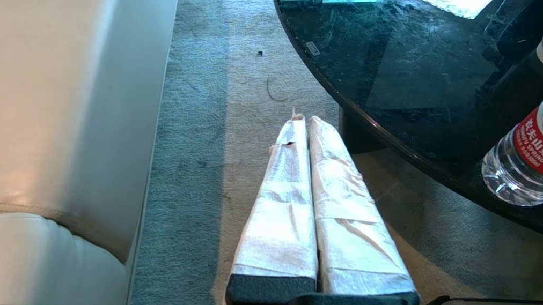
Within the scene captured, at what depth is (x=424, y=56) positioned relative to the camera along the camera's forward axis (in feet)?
1.45

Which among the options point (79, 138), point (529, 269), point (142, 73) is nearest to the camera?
point (79, 138)

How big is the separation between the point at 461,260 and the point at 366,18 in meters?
0.57

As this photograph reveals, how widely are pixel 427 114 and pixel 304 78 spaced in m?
0.64

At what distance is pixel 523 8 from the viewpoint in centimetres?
48.2

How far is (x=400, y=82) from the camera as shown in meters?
0.42

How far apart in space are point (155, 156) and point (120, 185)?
1.245 feet

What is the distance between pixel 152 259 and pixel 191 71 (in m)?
0.55

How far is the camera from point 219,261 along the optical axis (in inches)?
29.45

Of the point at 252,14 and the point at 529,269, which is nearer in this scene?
the point at 529,269

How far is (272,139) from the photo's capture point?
90.2 cm

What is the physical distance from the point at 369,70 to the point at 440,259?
517 millimetres

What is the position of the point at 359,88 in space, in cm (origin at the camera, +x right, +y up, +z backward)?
(10.5, 7.6, -41.6)

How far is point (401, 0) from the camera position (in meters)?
0.50

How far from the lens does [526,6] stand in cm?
48.5

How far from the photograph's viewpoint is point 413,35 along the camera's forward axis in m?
0.46

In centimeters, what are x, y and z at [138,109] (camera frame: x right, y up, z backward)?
(-22.4, 7.2, -58.3)

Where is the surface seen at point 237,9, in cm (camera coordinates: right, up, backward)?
(-11.5, 48.4, -116.9)

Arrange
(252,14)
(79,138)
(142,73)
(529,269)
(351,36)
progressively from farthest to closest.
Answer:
(252,14)
(529,269)
(142,73)
(351,36)
(79,138)

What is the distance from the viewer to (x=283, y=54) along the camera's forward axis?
105.6cm

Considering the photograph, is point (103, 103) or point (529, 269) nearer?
point (103, 103)

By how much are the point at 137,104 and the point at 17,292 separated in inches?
13.25

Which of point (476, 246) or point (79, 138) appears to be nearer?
point (79, 138)
